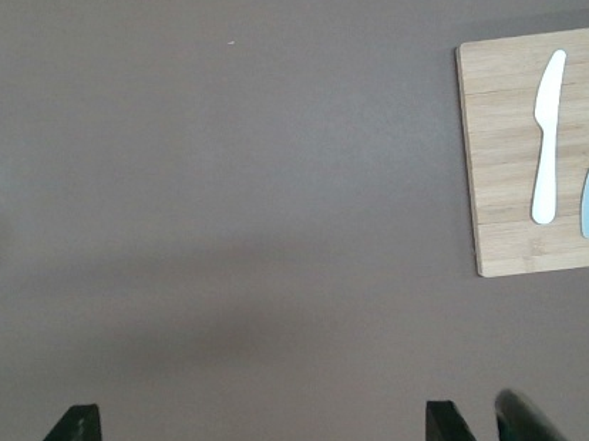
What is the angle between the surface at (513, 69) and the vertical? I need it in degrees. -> 90°
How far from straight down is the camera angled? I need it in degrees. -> 4°
